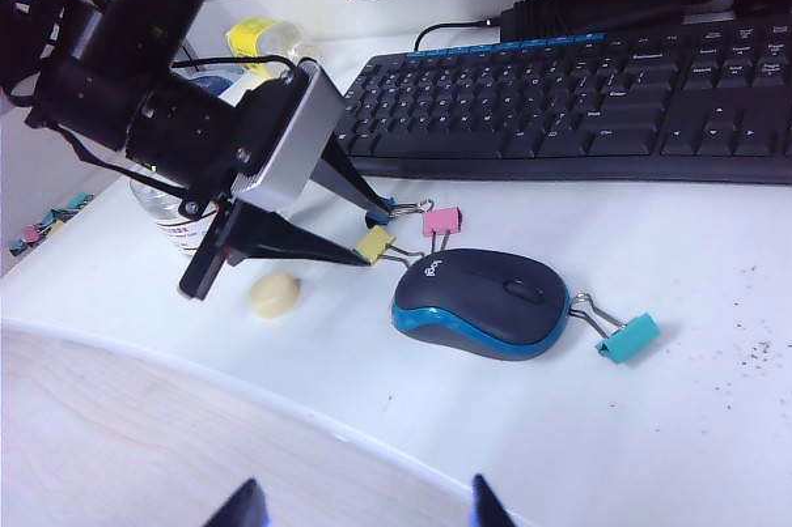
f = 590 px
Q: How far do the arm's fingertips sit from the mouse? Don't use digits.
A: twenty-one centimetres
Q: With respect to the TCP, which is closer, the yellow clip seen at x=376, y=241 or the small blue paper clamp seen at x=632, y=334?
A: the small blue paper clamp
